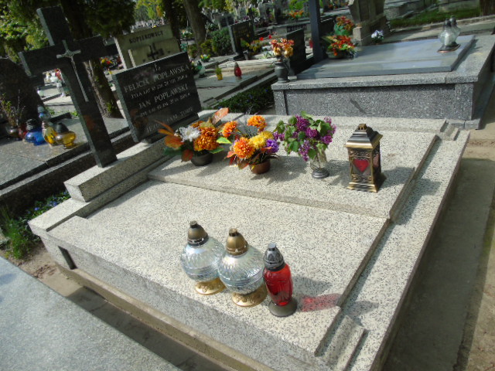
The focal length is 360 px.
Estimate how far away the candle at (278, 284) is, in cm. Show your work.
Endpoints: (272, 243), (285, 317)
Real span ~ 24.7 cm
Apparent span = sqrt((285 - 272)**2 + (317 - 243)**2) = 75 px
Distance = focal length * real span / apparent span = 360 * 24.7 / 75 = 118.6 cm
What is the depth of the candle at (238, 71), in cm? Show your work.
Endpoints: (236, 62), (238, 78)
Real span ~ 24.7 cm
Apparent span = sqrt((238 - 236)**2 + (78 - 62)**2) = 16 px
Distance = focal length * real span / apparent span = 360 * 24.7 / 16 = 555.8 cm
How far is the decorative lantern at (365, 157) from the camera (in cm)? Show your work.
Endpoints: (363, 123), (366, 191)
Real span ~ 32.9 cm
Apparent span = sqrt((366 - 363)**2 + (191 - 123)**2) = 68 px
Distance = focal length * real span / apparent span = 360 * 32.9 / 68 = 174.2 cm
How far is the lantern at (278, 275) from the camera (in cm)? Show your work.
Endpoints: (271, 243), (285, 317)
Real span ~ 24.7 cm
Apparent span = sqrt((285 - 271)**2 + (317 - 243)**2) = 75 px
Distance = focal length * real span / apparent span = 360 * 24.7 / 75 = 118.6 cm
